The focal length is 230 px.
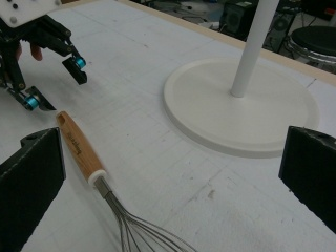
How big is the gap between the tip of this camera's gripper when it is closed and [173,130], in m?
0.17

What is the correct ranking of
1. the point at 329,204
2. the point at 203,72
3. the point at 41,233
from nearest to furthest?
the point at 329,204 < the point at 41,233 < the point at 203,72

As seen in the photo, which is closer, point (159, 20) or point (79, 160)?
point (79, 160)

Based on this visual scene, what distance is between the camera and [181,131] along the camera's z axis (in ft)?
0.93

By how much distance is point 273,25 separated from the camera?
63.75 inches

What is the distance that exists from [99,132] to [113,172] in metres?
0.06

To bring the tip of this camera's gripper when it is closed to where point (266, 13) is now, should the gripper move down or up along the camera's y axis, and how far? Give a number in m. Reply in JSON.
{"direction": "up", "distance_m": 0.126}

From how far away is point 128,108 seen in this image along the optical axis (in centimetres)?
31.0

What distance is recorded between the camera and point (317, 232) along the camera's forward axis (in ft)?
0.68

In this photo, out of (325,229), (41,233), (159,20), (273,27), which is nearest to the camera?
(41,233)

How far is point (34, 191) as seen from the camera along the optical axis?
67mm

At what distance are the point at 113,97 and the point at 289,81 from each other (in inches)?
10.24

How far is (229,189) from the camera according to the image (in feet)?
0.76

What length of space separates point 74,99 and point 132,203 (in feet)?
0.61

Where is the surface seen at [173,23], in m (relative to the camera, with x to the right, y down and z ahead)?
(0.012, -0.241, 0.540)

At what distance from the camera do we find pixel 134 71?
14.92 inches

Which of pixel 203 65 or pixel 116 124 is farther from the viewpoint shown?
pixel 203 65

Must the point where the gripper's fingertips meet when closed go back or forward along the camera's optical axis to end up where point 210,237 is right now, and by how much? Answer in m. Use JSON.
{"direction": "forward", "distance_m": 0.083}

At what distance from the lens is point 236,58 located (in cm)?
42.6

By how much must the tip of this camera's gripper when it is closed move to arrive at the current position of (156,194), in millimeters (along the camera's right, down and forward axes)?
(-10, 60, 108)

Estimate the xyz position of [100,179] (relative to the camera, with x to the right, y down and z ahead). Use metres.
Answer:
(-0.064, 0.050, 0.209)

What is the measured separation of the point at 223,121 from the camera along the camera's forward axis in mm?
283

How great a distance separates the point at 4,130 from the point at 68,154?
0.10 metres

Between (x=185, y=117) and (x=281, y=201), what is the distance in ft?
0.44

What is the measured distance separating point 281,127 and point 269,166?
0.178ft

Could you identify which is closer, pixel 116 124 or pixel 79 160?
pixel 79 160

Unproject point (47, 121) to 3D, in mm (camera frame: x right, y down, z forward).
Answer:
(-156, -6, 283)
